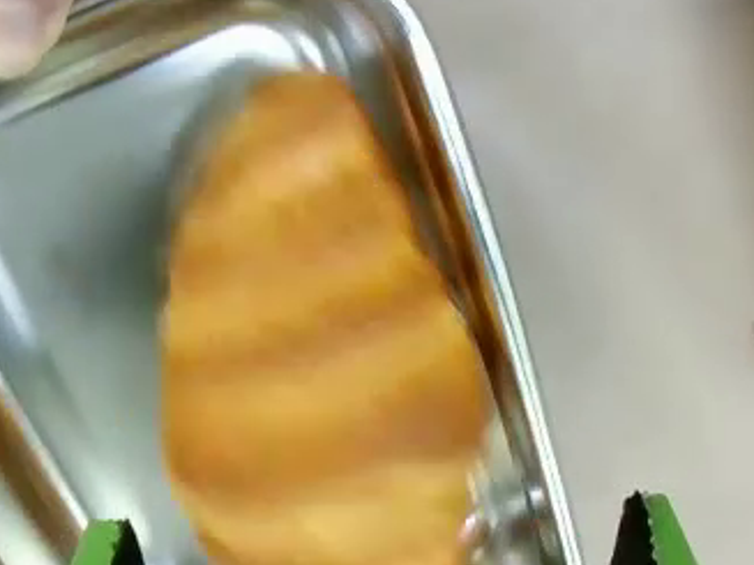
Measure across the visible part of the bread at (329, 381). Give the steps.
True span ≈ 6.4 cm
Edges: (163, 385), (488, 378)
Span in the image = √((488 - 163)² + (385 - 378)²) = 325 px
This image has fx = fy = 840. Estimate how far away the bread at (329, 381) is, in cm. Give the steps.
Distance from the camera = focal length · true span / span in the image = 840 · 6.4 / 325 = 16.5 cm
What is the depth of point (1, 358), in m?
0.20
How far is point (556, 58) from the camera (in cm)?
19.5
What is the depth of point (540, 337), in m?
0.22
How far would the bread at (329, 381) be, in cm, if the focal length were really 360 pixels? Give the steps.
Distance from the camera = focal length · true span / span in the image = 360 · 6.4 / 325 = 7.1 cm
